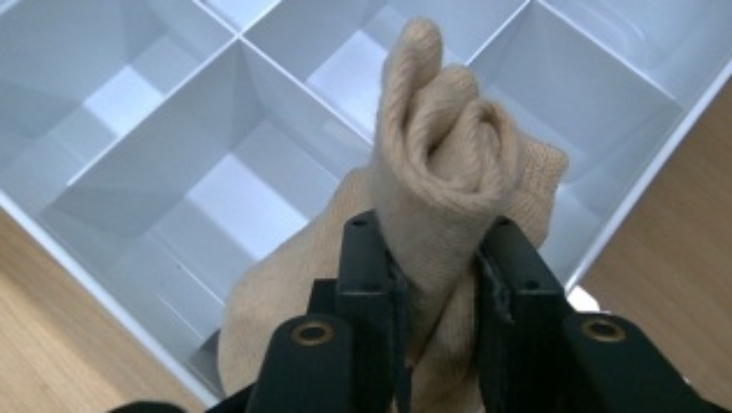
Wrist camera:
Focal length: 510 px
| farther object (the spot at pixel (619, 12) | the spot at pixel (84, 307)) | The spot at pixel (619, 12) |
| d(the spot at pixel (463, 24), the spot at pixel (584, 344)) | 17.2 cm |
| the spot at pixel (219, 112) distance to camera | 18.5 cm |
| the spot at pixel (575, 344) depth value | 6.2 cm |
| the spot at pixel (19, 15) camera depth | 16.9 cm |
